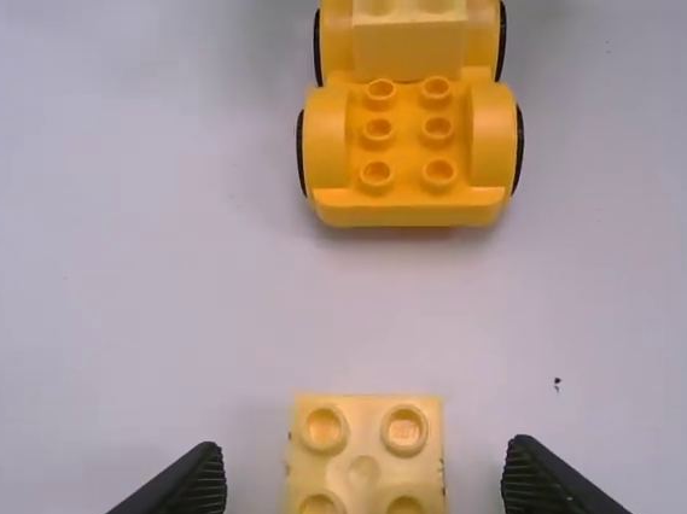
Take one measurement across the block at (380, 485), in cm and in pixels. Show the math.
Actual size ~ 3.1 cm
Edge pixels: (286, 485), (444, 485)
Size in the image = 444 - 286 = 158 px
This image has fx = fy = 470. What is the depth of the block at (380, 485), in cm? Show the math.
Distance from the camera = focal length * actual size / size in the image = 470 * 3.1 / 158 = 9.2 cm
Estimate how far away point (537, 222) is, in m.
0.14
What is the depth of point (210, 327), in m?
0.13
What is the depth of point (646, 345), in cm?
12.2
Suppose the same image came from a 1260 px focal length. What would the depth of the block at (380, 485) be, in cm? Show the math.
Distance from the camera = focal length * actual size / size in the image = 1260 * 3.1 / 158 = 24.7 cm
